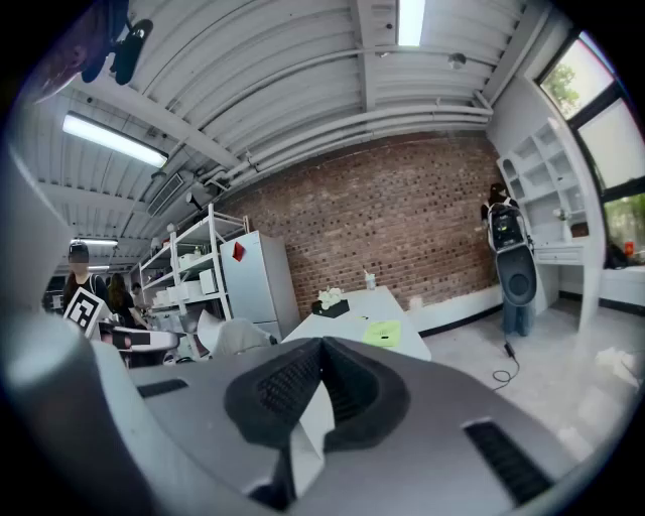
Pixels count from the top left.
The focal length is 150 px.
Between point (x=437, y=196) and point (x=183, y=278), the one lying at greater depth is point (x=183, y=278).
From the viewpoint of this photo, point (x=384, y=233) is 1.7 m away.
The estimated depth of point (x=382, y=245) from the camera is 1.7 m.
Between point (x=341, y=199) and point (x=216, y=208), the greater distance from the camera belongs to point (x=216, y=208).
